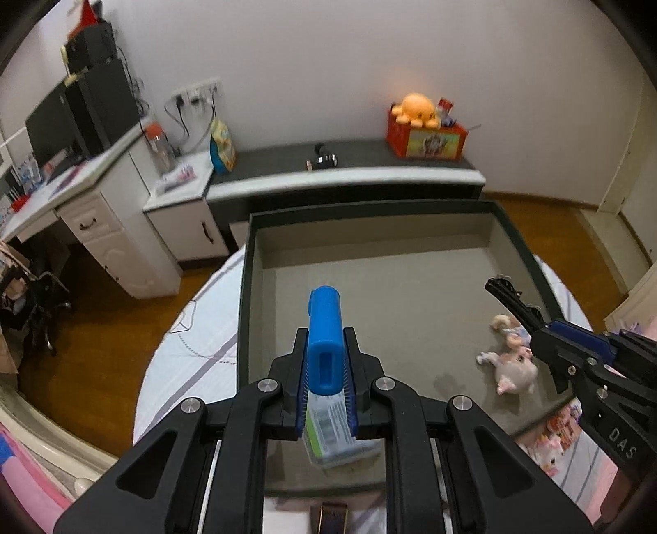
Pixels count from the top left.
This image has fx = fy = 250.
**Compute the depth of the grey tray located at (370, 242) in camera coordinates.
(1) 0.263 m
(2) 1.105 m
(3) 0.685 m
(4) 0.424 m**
(1)

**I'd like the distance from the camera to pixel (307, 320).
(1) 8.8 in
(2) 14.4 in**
(1)

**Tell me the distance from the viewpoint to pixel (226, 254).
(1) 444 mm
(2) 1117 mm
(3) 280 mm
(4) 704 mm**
(2)

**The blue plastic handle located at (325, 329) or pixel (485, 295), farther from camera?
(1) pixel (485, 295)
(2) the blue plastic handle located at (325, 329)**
(1)

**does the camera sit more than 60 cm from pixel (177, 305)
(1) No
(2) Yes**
(2)

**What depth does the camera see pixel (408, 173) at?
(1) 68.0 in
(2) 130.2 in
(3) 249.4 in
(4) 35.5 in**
(4)

